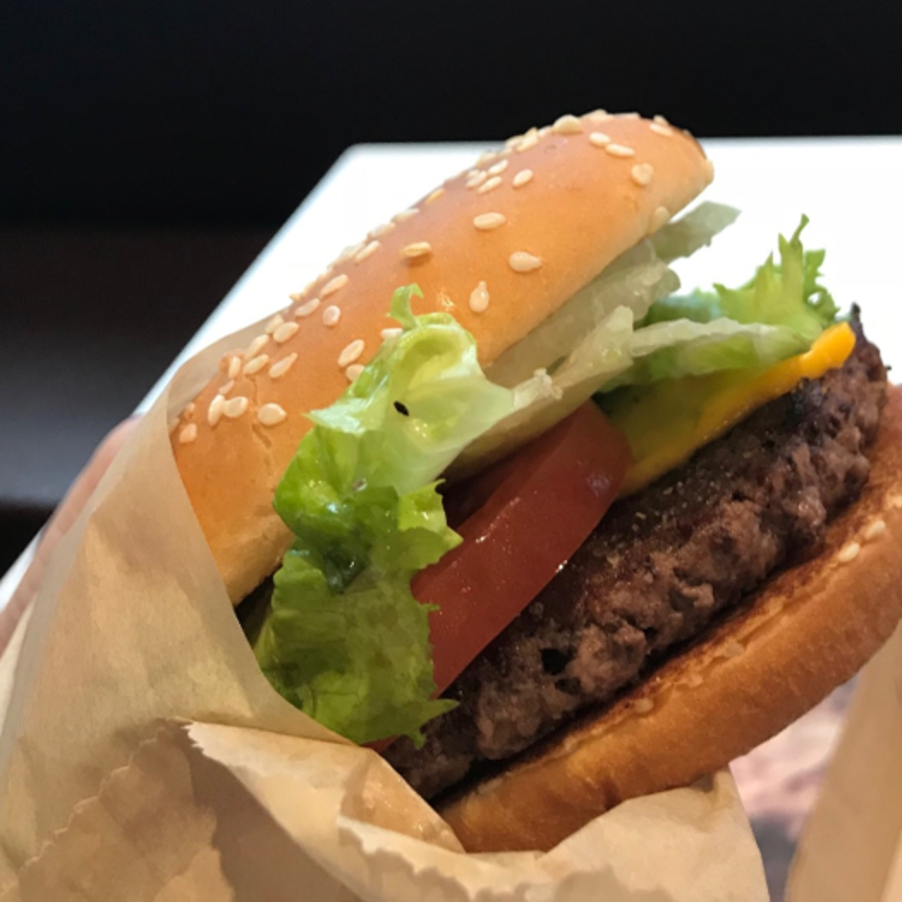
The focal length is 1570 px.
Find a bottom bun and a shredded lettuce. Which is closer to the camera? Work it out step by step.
Bottom bun: pixel (736, 662), depth ~ 23.7 cm
Shredded lettuce: pixel (375, 531), depth ~ 21.4 cm
Comparison: 21.4 < 23.7
Closer: shredded lettuce
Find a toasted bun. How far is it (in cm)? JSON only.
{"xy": [543, 222], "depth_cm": 24.4}
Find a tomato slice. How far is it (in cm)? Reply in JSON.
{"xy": [519, 533], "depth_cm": 23.4}
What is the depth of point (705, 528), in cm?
24.2
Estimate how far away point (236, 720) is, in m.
0.219
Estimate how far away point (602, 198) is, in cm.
24.7
